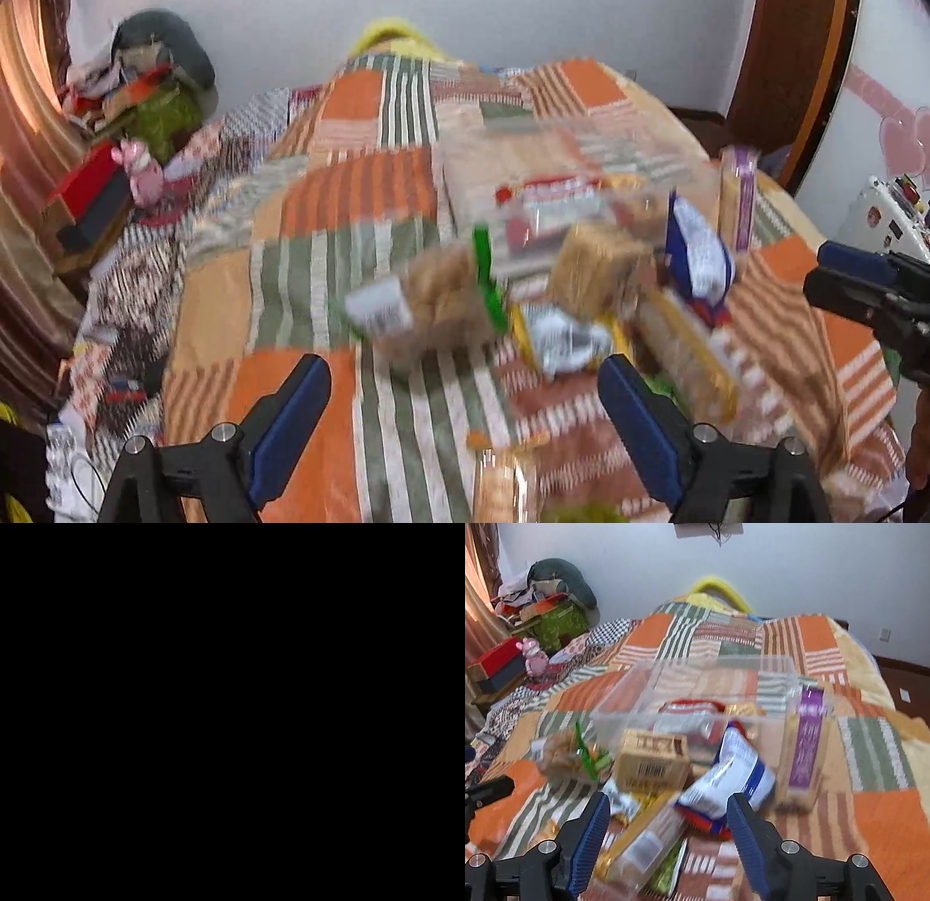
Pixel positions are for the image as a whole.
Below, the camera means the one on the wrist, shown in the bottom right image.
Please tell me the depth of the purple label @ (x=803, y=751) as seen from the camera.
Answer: 21.1 centimeters
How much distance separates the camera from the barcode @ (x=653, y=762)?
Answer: 23.5 centimeters
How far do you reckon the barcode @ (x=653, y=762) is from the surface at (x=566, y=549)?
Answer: 197.1 centimeters
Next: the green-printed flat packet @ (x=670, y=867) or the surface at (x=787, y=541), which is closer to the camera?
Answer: The green-printed flat packet @ (x=670, y=867)
